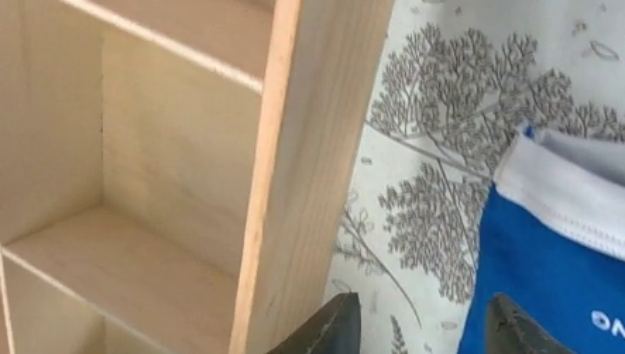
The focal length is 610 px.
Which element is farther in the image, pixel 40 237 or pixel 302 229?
pixel 40 237

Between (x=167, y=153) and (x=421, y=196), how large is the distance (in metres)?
0.106

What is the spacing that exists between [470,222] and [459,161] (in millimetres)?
20

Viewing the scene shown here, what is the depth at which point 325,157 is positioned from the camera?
0.184 metres

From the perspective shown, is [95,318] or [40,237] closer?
[40,237]

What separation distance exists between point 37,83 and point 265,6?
88mm

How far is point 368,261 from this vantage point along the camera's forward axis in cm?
21.9

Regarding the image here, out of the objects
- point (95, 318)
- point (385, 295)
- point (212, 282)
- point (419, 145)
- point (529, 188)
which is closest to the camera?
point (529, 188)

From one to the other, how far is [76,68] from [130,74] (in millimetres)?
18

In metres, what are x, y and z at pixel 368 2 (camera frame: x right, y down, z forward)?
(0.016, -0.046, 0.167)

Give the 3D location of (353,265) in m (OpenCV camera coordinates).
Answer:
(0.015, 0.033, 0.224)

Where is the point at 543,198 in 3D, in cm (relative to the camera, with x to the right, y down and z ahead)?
(6.6, 0.6, 16.8)

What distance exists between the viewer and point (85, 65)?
24.8 cm

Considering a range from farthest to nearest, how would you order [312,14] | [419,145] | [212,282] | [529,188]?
[212,282] → [419,145] → [529,188] → [312,14]

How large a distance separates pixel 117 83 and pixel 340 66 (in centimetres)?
11.7

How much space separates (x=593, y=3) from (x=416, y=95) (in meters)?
0.058

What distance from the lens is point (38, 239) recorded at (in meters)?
0.257

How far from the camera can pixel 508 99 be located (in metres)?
0.170

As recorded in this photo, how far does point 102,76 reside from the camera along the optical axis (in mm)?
257

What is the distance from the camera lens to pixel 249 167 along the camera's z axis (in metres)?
0.230

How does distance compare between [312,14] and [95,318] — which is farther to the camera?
[95,318]

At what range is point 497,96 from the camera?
0.564 feet

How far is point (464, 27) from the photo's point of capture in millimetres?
171
